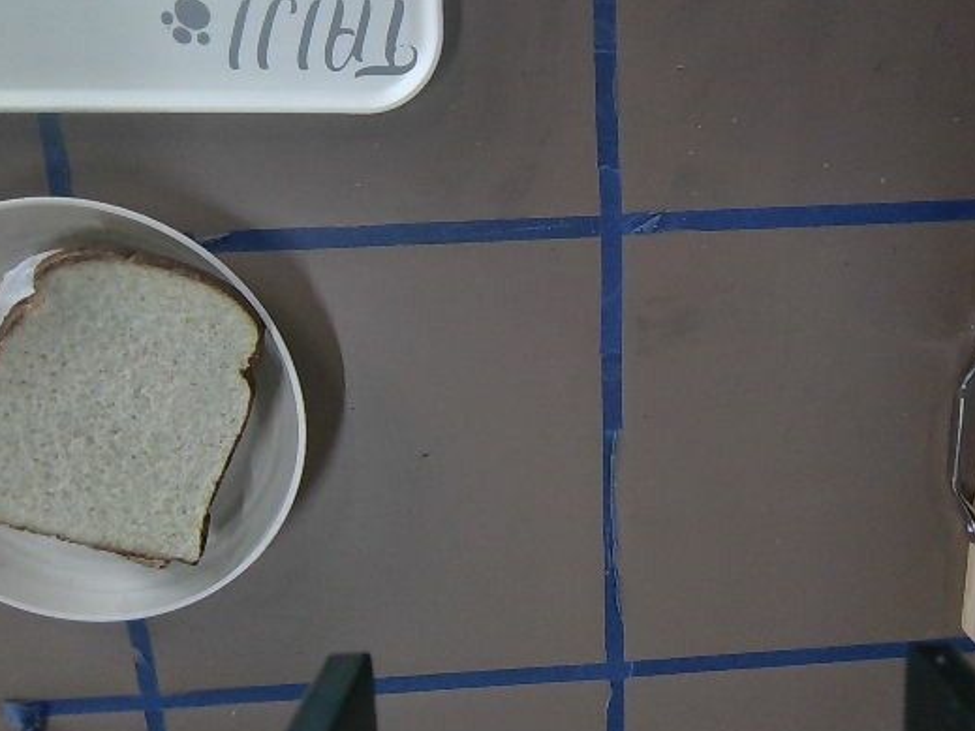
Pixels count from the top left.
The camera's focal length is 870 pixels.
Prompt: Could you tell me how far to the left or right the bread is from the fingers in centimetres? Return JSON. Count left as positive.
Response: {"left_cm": 21}

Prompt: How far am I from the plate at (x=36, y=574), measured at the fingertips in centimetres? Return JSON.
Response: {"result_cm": 37}

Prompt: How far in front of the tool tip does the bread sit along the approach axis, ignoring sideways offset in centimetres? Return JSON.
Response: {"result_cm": 22}

